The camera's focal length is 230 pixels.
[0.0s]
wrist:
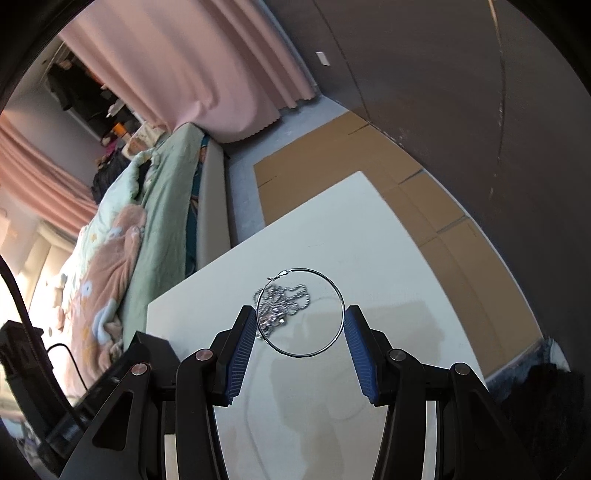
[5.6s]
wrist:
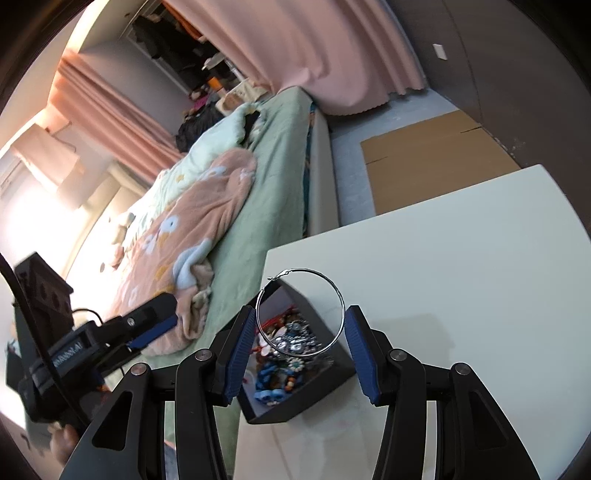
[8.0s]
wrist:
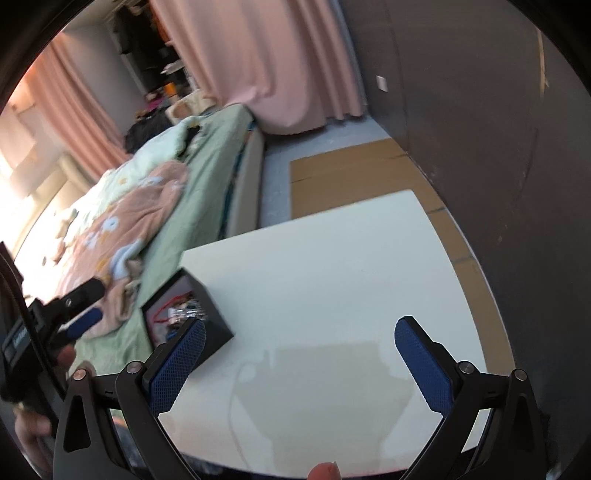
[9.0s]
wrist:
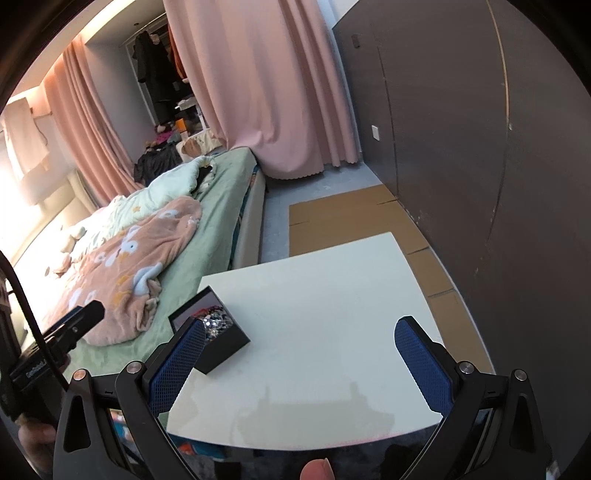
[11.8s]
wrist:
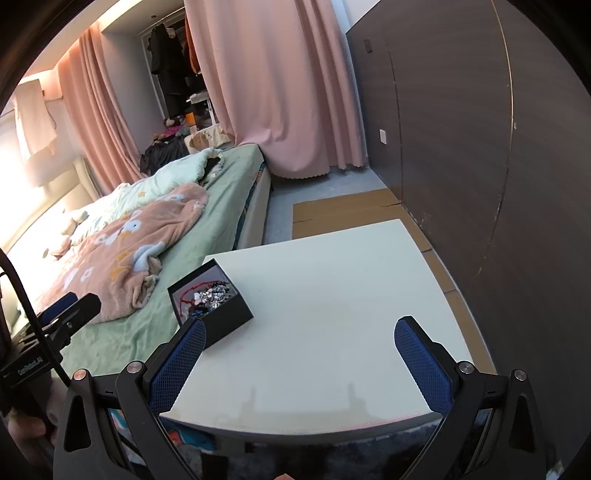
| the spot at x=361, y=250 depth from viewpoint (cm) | 40.8 |
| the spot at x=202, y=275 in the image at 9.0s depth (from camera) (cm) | 55.2 |
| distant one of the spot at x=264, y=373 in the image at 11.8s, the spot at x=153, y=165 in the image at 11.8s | spot at x=153, y=165 in the image at 11.8s |
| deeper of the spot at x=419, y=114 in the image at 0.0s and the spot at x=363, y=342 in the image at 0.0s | spot at x=419, y=114 in the image at 0.0s |
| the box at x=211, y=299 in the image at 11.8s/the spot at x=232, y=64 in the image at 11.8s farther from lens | spot at x=232, y=64 in the image at 11.8s |
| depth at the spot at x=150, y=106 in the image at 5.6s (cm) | 142.8 |
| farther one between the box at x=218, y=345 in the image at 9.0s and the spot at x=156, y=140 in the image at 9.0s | spot at x=156, y=140 in the image at 9.0s |
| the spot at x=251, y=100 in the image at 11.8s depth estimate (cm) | 134.9 |
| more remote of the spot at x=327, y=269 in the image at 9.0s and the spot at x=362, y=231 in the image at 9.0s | spot at x=362, y=231 in the image at 9.0s |
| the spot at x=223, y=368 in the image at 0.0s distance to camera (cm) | 7.1 |
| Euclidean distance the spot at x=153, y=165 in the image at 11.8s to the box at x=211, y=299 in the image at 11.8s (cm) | 196.2 |
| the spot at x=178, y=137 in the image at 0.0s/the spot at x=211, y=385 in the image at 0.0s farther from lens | spot at x=178, y=137 in the image at 0.0s |
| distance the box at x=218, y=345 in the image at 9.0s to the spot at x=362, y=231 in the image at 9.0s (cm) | 98.5 |
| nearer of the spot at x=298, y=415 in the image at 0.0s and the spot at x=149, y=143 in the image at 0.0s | spot at x=298, y=415 in the image at 0.0s |
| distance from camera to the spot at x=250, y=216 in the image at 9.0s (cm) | 108.6 |
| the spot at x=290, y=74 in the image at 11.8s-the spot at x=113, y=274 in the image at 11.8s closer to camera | spot at x=113, y=274 in the image at 11.8s |
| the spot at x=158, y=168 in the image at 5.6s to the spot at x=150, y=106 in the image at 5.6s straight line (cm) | 63.8 |
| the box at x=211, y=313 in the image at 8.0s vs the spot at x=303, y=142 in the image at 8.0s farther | spot at x=303, y=142 in the image at 8.0s |
